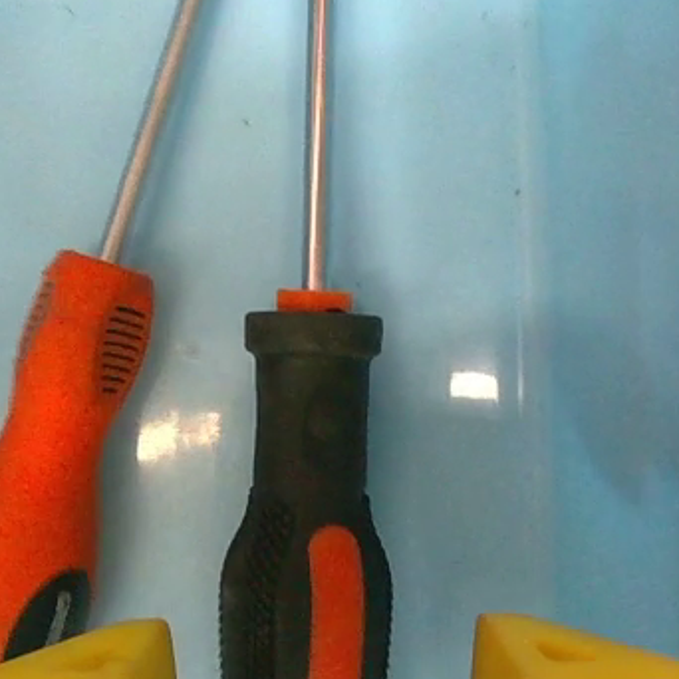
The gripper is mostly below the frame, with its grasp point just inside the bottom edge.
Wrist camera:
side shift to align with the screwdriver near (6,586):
5.4 cm to the left
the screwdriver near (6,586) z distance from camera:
13.2 cm
